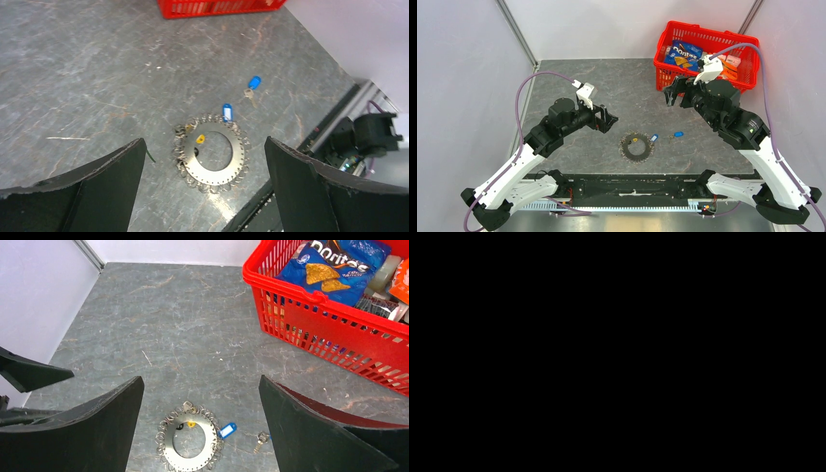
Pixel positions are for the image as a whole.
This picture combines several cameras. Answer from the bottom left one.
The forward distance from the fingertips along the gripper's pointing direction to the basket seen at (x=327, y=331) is 21.2cm.
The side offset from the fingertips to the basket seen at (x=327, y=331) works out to 24.7cm to the right.
